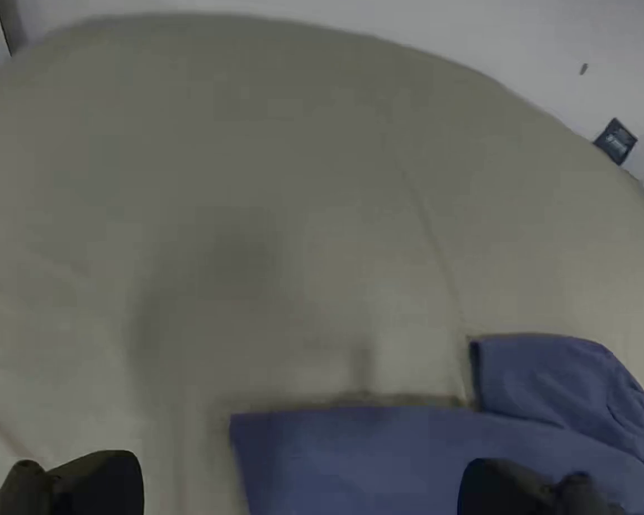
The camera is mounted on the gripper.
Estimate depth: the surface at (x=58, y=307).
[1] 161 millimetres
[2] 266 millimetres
1
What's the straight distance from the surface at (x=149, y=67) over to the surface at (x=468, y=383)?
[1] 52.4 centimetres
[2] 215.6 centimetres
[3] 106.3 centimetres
1
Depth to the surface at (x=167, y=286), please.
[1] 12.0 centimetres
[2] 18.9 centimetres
2
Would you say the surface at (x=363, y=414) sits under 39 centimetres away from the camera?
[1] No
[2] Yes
2
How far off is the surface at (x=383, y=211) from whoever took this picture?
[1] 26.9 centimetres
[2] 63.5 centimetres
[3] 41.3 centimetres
1
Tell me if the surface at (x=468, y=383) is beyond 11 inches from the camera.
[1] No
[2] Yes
1
